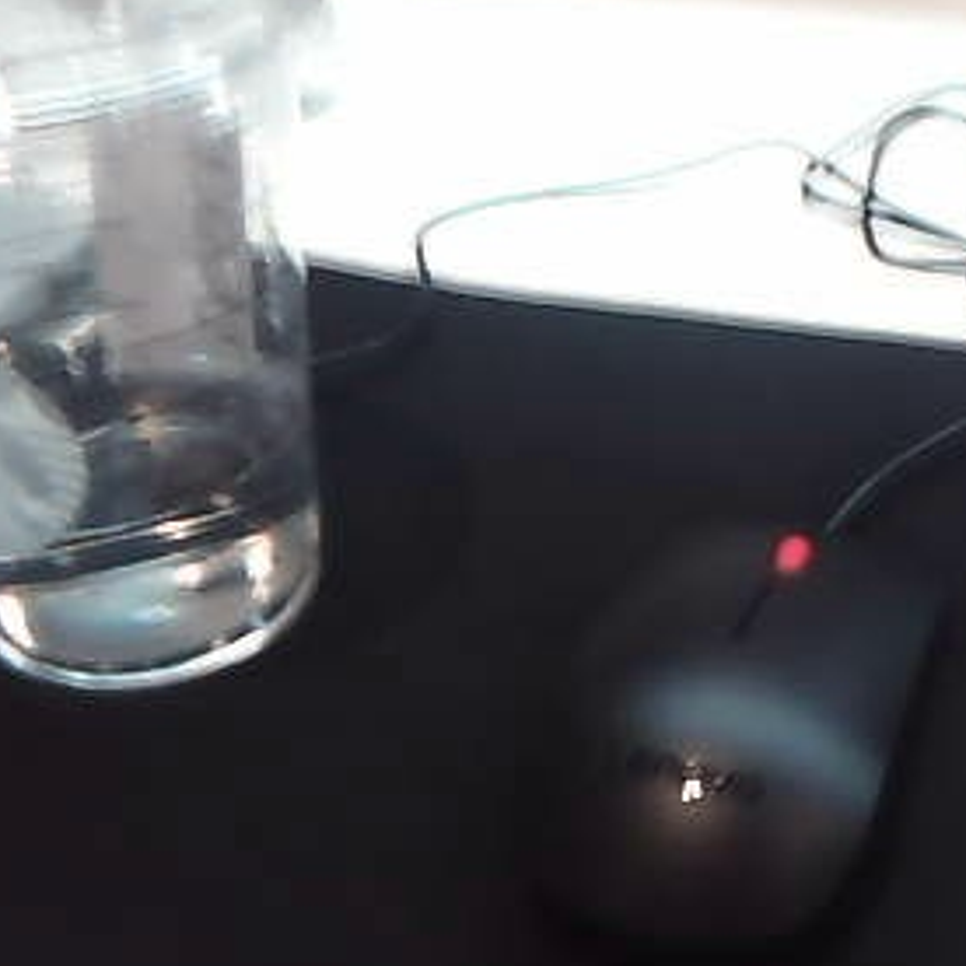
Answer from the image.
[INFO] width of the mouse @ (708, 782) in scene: 5.6 cm.
